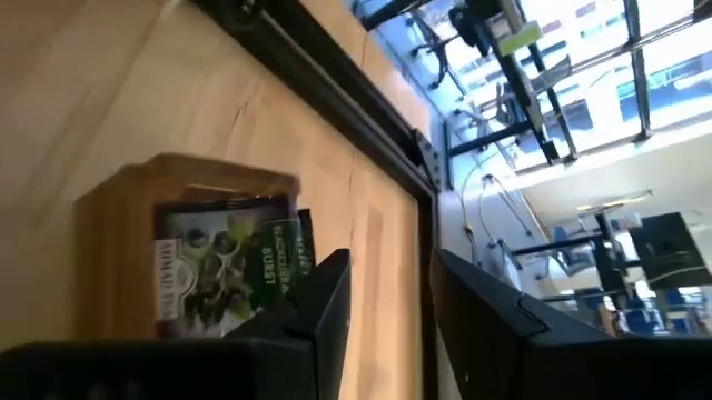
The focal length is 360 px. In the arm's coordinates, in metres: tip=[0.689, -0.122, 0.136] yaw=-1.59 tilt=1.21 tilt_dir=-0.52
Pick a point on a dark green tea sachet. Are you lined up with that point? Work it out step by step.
Dark green tea sachet: pixel (228, 267)
Spot straight below the gripper: (189, 327)
Error right in the image: about -0.018 m, after correcting for the viewing angle (in raw pixels, the point is right of the landing spot)
Error up in the image: about 0.010 m
Image right, in the arm's axes = (cos(yaw), sin(yaw)) = (cos(-1.59), sin(-1.59)) = (-0.019, -1.000)
Image up, in the arm's axes = (-sin(yaw), cos(yaw)) = (1.000, -0.019)
Move = error right * image right + error up * image up = -0.018 * (-0.019, -1.000) + 0.010 * (1.000, -0.019) = (0.010, 0.018) m
New position = tip + move = (0.689, -0.122) + (0.010, 0.018) = (0.699, -0.104) m
Length of the move = sqrt(0.010^2 + 0.018^2) = 0.021 m
Lined up (within 0.02 m)? 0.021 >= 0.02, so no
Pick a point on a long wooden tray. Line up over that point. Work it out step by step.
Long wooden tray: pixel (132, 190)
Spot straight below the gripper: (189, 327)
Error right in the image: about -0.055 m
Error up in the image: about 0.029 m
Image right, in the arm's axes = (cos(yaw), sin(yaw)) = (cos(-1.59), sin(-1.59)) = (-0.019, -1.000)
Image up, in the arm's axes = (-sin(yaw), cos(yaw)) = (1.000, -0.019)
Move = error right * image right + error up * image up = -0.055 * (-0.019, -1.000) + 0.029 * (1.000, -0.019) = (0.030, 0.054) m
New position = tip + move = (0.689, -0.122) + (0.030, 0.054) = (0.719, -0.068) m
Length of the move = sqrt(0.030^2 + 0.054^2) = 0.062 m
Already lined up (within 0.02 m)? 0.062 >= 0.02, so no
